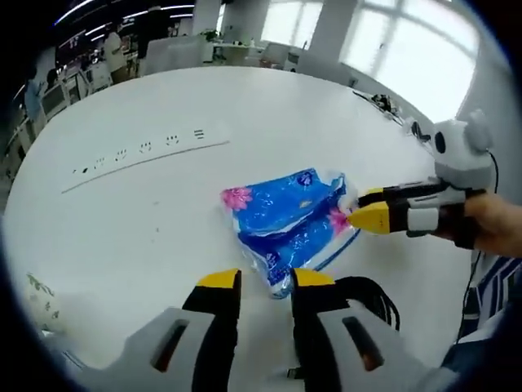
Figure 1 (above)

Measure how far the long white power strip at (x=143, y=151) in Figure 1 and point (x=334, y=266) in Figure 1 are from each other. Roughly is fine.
0.28 m
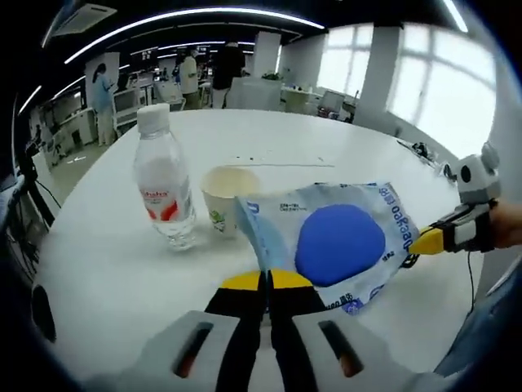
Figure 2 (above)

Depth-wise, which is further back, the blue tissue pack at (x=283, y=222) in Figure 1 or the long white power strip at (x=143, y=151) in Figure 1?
the long white power strip
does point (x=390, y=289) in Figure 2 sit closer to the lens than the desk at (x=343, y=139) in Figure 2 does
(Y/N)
Y
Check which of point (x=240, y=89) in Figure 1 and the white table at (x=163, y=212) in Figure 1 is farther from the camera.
point (x=240, y=89) in Figure 1
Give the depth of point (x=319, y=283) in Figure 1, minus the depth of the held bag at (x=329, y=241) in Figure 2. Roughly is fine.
-0.05 m
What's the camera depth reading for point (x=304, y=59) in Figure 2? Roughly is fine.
3.81 m
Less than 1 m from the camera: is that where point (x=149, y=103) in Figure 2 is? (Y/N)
N
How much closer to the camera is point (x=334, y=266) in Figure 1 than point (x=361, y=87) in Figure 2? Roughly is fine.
2.20 m
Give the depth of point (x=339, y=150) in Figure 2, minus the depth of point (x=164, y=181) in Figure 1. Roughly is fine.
0.39 m
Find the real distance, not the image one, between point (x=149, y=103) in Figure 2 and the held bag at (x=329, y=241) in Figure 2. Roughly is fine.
3.68 m
